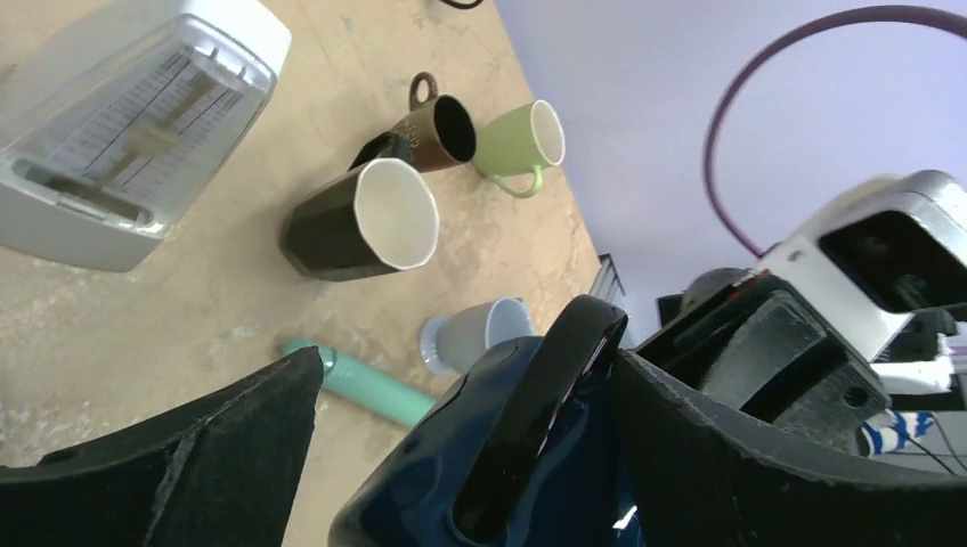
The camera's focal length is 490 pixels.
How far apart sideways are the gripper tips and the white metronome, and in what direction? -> left by 13.7 centimeters
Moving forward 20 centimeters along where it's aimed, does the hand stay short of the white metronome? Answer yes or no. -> no
